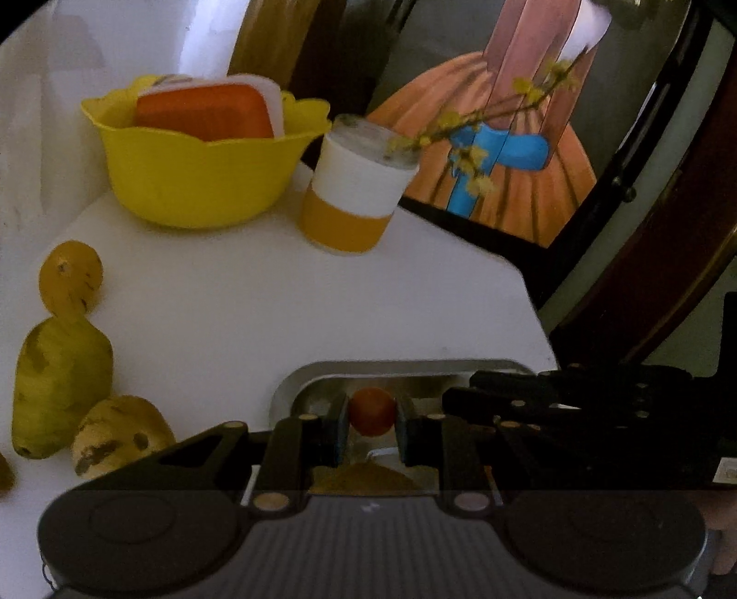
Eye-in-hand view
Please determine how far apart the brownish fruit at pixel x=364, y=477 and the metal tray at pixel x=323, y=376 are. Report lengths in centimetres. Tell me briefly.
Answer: The distance is about 7.6 centimetres.
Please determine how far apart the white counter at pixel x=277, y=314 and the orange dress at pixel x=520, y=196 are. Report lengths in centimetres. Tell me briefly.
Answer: The distance is about 69.4 centimetres.
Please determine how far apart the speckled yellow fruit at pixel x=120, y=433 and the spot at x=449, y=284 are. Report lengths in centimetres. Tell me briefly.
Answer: The distance is about 30.3 centimetres.
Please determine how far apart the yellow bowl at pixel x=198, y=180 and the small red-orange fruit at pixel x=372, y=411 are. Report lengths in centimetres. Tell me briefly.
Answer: The distance is about 18.1 centimetres.
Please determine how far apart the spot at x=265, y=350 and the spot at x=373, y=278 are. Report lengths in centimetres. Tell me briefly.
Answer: The distance is about 12.6 centimetres.
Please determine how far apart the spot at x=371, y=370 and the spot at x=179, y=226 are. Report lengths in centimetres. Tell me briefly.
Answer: The distance is about 18.3 centimetres.
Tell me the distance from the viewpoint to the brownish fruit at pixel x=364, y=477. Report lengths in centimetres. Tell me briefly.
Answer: It's about 12.7 centimetres away.
